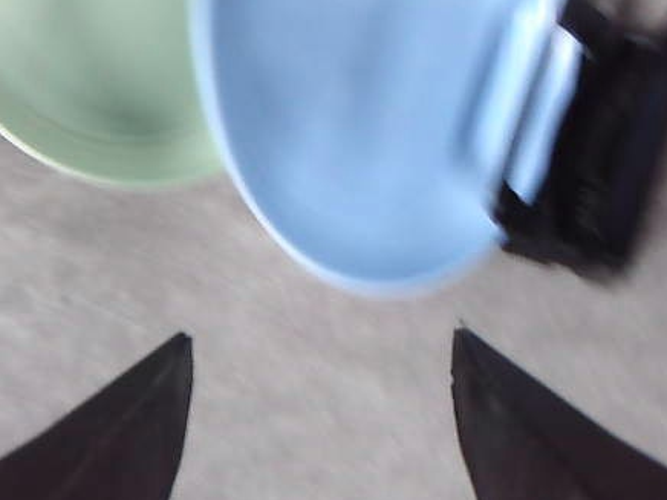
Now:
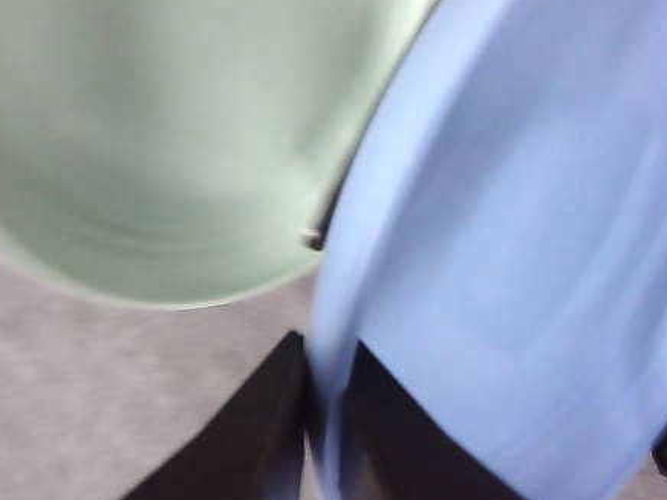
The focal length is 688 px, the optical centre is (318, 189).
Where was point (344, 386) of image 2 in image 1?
on the gripper
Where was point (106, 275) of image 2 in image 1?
[65, 155]
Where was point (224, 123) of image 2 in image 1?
[151, 56]
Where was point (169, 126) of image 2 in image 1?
[107, 55]
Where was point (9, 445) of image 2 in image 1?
[13, 400]
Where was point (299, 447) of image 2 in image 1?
on the gripper
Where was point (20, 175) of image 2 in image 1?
out of view
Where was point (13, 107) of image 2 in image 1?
out of view
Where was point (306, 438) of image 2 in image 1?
on the gripper
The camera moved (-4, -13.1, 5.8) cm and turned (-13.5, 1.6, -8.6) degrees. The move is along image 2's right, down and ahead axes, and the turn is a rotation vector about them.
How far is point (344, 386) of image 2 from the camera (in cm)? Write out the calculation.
Same point in image 1: it moves with the camera, so can't triangulate
Estimated depth: about 10.0 cm
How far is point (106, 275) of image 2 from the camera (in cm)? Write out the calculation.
Same point in image 1: (65, 155)
Lens distortion: small
With the camera's turn undone = (65, 155) rotated by (13.5, -1.6, 8.6) degrees = (51, -55)
Parallax in y = -55 - 275 = -330 px
Pixels from centre = -55 - 189 = -244 px
Depth = (focal length * move down - pixels from centre * move ahead) / parallax = (688 * (-13.1) - (-244) * 5.8) / (-330) = (-9012.8 - (-1415.2)) / (-330) = -7597.6 / (-330) = 23.0 cm
